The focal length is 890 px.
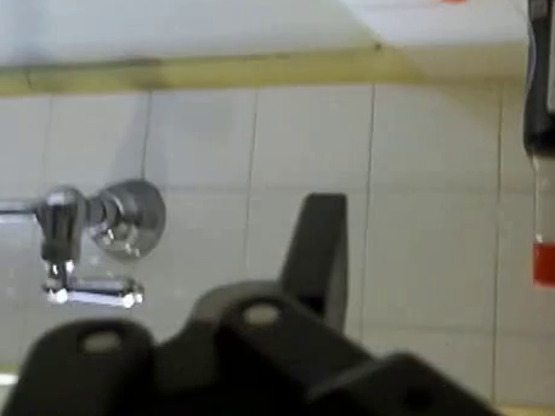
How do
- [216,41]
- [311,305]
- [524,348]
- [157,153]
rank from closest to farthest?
[311,305]
[524,348]
[216,41]
[157,153]

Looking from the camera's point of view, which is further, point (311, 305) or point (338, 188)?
point (338, 188)

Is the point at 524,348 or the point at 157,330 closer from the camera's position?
the point at 524,348

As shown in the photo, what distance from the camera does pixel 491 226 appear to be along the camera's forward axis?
69.6 centimetres

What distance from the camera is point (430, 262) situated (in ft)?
2.35

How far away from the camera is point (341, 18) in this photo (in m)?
0.69

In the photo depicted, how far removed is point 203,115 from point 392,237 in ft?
0.71

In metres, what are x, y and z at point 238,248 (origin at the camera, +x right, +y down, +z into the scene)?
(-0.032, 0.034, 0.800)

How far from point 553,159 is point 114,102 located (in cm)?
51.9

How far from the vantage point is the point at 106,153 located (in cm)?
87.4

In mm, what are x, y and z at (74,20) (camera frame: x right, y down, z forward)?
(-174, -165, 797)

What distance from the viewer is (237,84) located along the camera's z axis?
80.9 centimetres

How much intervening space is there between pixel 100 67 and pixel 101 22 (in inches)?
2.99

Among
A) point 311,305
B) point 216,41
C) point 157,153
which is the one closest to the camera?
point 311,305

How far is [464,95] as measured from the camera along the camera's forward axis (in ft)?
2.33

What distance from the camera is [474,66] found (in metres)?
0.66

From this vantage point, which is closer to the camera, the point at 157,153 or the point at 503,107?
the point at 503,107

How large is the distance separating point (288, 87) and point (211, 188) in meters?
0.11

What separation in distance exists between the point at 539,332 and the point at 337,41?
0.926 ft

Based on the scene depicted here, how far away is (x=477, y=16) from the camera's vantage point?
537mm

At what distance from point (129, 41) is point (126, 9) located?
1.10 inches

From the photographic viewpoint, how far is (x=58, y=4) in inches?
31.64

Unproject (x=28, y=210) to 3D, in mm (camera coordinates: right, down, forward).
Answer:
(-200, 0, 771)
